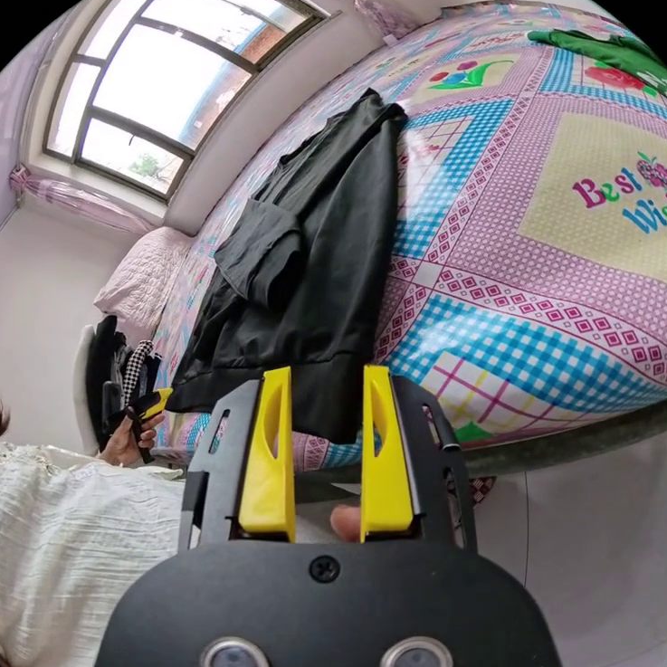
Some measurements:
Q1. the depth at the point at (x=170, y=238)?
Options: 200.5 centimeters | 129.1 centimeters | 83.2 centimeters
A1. 200.5 centimeters

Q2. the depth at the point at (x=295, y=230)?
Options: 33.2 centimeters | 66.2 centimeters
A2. 33.2 centimeters

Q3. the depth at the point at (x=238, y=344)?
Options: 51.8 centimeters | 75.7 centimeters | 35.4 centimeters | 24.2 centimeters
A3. 35.4 centimeters

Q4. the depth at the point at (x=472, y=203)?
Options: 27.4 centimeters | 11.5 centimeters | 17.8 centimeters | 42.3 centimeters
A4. 17.8 centimeters

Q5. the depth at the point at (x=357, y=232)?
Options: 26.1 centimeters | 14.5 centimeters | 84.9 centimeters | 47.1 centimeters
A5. 26.1 centimeters

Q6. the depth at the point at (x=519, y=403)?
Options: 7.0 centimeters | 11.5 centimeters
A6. 11.5 centimeters

